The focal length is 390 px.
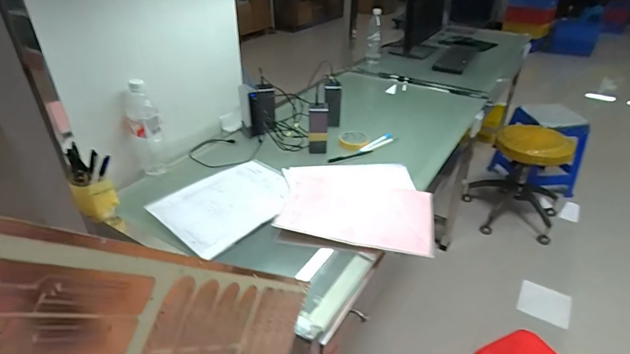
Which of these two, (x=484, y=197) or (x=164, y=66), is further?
(x=484, y=197)

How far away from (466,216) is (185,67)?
1553mm

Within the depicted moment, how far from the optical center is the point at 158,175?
959 mm

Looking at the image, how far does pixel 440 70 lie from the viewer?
167.2 cm

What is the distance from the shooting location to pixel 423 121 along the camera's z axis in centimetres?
148.5

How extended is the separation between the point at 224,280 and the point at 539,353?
1.113m

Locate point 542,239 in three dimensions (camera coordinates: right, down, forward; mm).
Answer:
(1091, 301, 1861)

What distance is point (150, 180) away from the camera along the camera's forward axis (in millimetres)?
935

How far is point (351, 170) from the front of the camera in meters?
0.940

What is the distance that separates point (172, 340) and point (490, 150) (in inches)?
99.22

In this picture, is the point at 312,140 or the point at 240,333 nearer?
the point at 240,333

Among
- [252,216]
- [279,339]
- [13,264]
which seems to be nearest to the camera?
[13,264]

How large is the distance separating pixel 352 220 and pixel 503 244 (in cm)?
141.5

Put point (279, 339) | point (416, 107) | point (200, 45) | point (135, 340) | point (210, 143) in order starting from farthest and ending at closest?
point (416, 107) > point (200, 45) > point (210, 143) > point (279, 339) > point (135, 340)

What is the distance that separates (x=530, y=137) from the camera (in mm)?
1768

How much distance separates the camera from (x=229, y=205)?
2.780 ft

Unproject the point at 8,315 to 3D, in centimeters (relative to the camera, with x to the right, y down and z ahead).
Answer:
(-16.7, 7.6, 21.2)

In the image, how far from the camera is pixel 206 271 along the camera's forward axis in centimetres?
33.7

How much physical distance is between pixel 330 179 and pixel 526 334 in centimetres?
78.2

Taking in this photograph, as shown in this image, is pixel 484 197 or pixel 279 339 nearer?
pixel 279 339

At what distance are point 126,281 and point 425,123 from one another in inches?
53.23

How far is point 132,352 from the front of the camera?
0.289 m

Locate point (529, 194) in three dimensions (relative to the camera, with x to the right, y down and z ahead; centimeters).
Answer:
(110.0, 8.8, 198.5)
